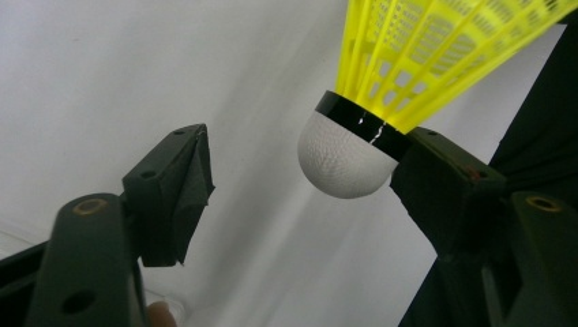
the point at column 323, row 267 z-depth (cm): 16
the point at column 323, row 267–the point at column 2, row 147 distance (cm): 16
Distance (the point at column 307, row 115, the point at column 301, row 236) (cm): 6
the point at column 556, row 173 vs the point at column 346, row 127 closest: point at column 346, row 127
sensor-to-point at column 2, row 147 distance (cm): 13
